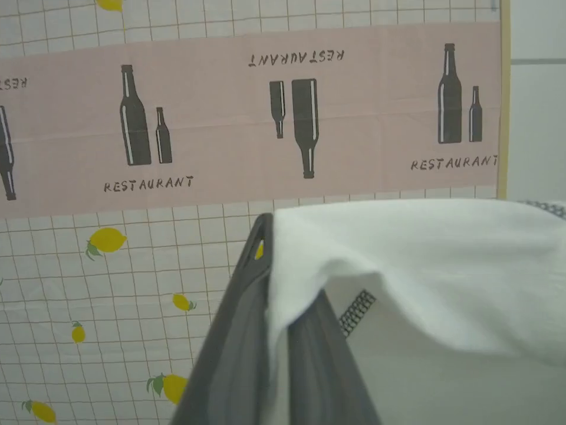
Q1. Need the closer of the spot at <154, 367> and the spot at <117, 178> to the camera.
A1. the spot at <117, 178>

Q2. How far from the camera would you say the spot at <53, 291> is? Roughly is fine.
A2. 56 centimetres

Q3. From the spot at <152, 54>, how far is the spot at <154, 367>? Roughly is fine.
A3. 63 centimetres

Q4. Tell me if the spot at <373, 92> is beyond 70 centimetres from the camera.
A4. nope

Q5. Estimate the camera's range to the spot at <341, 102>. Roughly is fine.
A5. 53 centimetres

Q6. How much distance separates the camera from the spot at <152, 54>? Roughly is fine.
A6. 49 centimetres

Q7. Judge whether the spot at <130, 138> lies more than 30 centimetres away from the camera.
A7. yep

